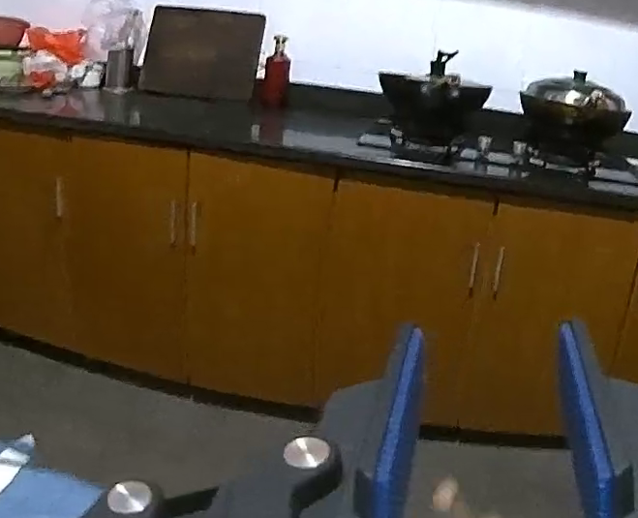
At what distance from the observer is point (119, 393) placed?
1.661 metres

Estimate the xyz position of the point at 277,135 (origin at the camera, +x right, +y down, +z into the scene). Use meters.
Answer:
(-0.110, -0.303, 1.467)

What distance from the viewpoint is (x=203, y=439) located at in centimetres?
152.1

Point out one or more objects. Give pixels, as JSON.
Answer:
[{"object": "kitchen counter", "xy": [299, 132]}]

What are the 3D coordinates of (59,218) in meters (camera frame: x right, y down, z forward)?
(-0.743, -0.092, 1.566)

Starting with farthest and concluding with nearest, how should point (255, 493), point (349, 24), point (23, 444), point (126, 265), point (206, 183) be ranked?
point (349, 24)
point (126, 265)
point (206, 183)
point (23, 444)
point (255, 493)

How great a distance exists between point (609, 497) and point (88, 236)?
64.68 inches

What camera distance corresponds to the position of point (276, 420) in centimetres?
163.2

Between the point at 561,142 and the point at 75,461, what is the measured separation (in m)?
1.518

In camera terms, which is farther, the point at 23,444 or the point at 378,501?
the point at 23,444

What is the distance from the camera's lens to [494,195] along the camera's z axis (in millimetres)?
1307

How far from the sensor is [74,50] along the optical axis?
1.916 meters

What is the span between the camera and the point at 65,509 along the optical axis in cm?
44.4

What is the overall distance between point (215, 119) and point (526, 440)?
122.7cm

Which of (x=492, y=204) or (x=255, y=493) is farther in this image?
(x=492, y=204)

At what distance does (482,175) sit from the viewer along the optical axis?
1.294 metres

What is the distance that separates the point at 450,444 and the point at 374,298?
474mm

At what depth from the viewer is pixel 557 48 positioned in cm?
166.5
